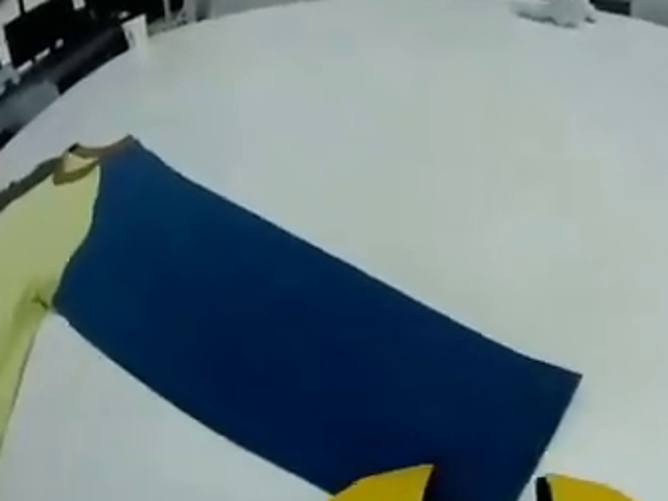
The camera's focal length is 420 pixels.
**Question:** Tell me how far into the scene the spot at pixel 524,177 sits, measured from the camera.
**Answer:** 10.2 in

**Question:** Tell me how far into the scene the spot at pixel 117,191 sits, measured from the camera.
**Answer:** 13.4 in

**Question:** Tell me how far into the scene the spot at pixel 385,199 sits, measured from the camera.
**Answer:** 10.4 in

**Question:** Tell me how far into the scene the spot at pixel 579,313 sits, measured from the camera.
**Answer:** 6.9 in

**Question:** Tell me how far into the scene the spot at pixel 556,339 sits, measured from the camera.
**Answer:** 6.6 in

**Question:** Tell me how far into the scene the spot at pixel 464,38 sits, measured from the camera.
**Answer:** 20.4 in

